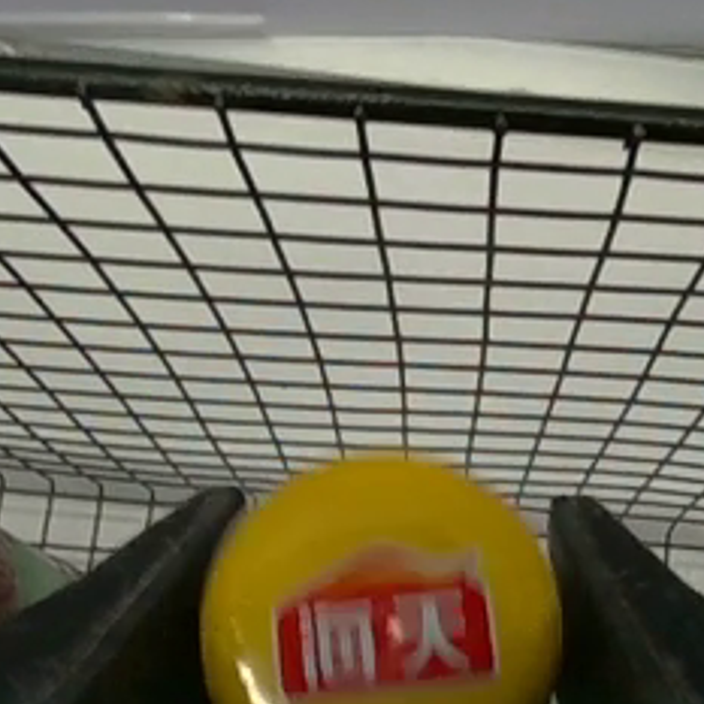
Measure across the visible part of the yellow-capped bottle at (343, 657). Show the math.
Actual size ≈ 3.3 cm
Opposite edges: (203, 657), (557, 657)
Size in the image = 557 - 203 = 354 px
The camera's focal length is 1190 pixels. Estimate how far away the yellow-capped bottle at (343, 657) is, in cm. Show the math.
Distance = focal length * actual size / size in the image = 1190 * 3.3 / 354 = 11.1 cm
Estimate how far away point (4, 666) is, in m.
0.090
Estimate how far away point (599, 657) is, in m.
0.102
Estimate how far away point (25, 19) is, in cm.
40.4
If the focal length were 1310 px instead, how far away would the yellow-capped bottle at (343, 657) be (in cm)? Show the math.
Distance = focal length * actual size / size in the image = 1310 * 3.3 / 354 = 12.2 cm
